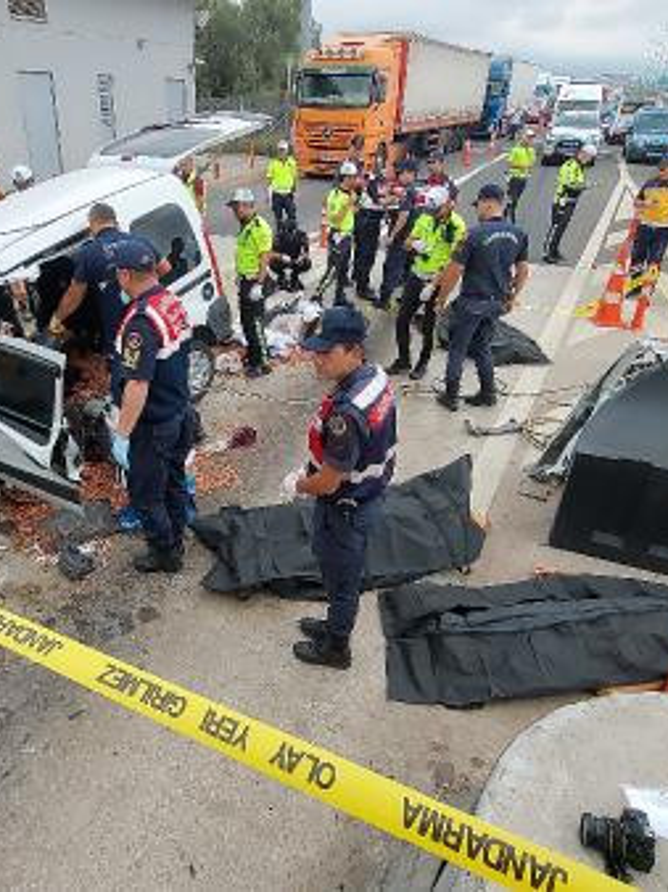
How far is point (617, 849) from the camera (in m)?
2.36
